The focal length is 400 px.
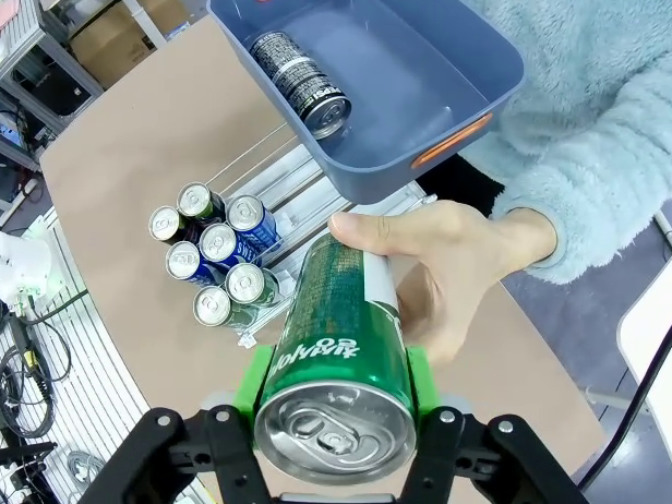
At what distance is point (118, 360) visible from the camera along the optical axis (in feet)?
2.473

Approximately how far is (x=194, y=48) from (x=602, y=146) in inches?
31.63

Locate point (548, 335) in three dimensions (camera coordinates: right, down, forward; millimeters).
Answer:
(879, 341, 1440)

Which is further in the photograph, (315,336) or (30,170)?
(30,170)

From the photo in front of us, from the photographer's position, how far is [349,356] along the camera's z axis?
0.109m

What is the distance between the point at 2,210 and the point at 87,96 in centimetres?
86.9

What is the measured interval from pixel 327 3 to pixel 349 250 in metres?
0.369

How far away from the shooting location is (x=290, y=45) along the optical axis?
0.356m

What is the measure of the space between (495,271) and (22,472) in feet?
3.824

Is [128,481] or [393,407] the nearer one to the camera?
[128,481]

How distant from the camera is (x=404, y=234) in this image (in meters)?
0.209

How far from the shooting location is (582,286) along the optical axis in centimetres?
146.8

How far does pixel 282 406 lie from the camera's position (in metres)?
0.103

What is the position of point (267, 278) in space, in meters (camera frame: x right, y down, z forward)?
(-0.087, 0.034, 0.499)

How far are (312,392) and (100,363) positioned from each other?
0.866 m

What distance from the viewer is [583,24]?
0.305m

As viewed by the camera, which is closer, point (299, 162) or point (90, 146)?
point (299, 162)

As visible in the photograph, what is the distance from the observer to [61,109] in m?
1.567

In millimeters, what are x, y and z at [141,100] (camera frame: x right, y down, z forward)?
(-420, -329, 736)

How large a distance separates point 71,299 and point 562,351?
5.634ft

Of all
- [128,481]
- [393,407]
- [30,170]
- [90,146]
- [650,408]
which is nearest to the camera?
[128,481]

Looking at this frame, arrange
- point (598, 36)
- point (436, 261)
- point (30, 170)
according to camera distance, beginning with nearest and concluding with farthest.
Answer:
point (436, 261) → point (598, 36) → point (30, 170)

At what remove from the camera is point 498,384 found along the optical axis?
563 mm
